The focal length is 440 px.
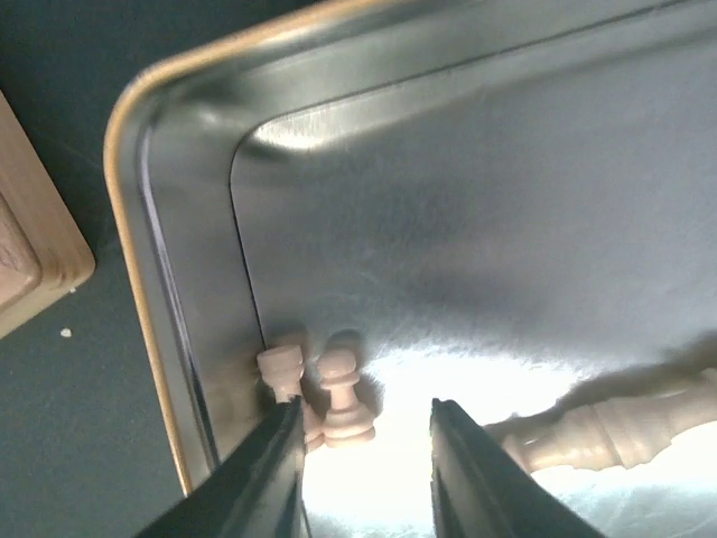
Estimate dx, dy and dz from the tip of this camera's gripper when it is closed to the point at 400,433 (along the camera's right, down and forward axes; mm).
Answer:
(12, 18, 43)

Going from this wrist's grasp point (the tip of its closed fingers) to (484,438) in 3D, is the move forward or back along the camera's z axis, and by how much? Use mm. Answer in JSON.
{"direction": "back", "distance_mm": 24}

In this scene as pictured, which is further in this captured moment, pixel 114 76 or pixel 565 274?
pixel 114 76

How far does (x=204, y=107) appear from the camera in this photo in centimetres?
10.2

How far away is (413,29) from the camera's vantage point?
8.8 cm

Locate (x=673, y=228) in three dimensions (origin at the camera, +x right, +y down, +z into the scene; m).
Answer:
(0.085, -0.011, 0.115)

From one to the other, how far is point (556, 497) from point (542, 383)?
36 mm

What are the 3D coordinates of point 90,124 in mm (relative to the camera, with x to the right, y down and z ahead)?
(-91, -50, 150)

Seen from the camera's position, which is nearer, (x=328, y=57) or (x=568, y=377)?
(x=328, y=57)

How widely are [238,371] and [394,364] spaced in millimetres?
47

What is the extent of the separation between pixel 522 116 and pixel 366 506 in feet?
0.426

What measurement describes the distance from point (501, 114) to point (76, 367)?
172mm

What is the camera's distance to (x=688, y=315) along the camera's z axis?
11.7 centimetres

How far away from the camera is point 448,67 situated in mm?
119

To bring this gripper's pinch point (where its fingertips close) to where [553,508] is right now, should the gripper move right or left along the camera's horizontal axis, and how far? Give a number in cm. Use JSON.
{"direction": "right", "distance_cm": 2.2}

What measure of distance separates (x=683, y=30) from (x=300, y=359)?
13.4cm

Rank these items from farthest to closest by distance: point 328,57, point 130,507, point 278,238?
point 130,507, point 278,238, point 328,57

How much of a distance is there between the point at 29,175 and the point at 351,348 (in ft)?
0.405

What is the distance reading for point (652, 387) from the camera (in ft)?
0.395

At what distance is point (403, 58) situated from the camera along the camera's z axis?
0.343 ft

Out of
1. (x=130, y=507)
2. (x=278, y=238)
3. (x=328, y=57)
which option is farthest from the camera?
(x=130, y=507)

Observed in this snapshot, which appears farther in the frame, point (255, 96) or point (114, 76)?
point (114, 76)

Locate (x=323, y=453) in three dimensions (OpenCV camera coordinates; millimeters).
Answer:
(-10, 61, 145)

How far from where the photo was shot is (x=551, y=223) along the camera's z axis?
4.77 inches

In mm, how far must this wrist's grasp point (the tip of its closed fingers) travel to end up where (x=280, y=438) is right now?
28

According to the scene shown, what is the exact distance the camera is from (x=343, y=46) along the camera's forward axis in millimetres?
88

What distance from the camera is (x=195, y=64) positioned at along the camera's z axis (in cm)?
8.0
